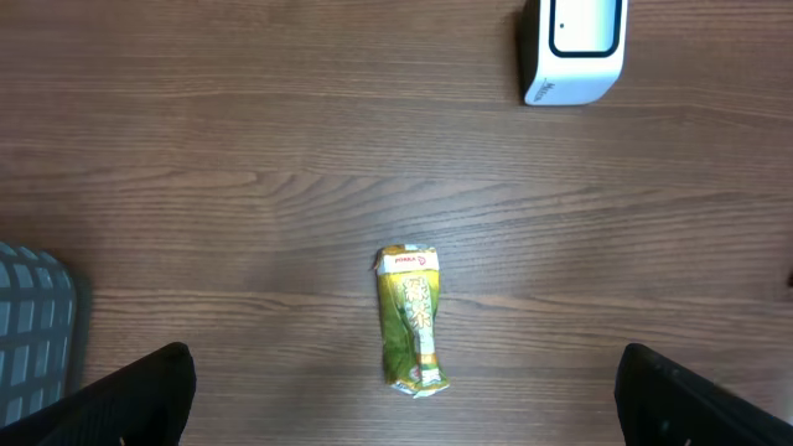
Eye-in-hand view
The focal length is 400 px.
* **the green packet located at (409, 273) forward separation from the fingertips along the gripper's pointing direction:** 24 centimeters.
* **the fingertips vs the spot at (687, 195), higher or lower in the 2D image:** Lower.
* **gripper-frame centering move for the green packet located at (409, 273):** The gripper should go 1 centimeter right and 13 centimeters down.
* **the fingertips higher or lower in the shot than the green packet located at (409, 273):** Lower.
